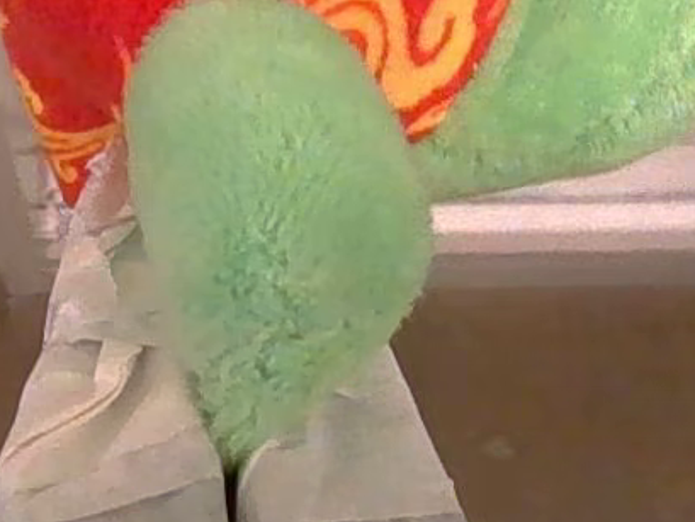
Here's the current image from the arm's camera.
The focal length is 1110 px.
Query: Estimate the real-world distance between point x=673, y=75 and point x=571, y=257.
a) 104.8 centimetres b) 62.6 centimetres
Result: b)
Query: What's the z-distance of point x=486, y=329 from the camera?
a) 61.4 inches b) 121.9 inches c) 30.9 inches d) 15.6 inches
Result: c)
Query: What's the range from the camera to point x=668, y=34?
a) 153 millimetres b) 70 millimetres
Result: a)
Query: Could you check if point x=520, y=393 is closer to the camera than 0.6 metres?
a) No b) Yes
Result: a)
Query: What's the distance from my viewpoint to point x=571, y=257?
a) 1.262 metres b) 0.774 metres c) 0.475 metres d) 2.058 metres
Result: b)
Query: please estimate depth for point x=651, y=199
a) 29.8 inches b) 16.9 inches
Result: a)
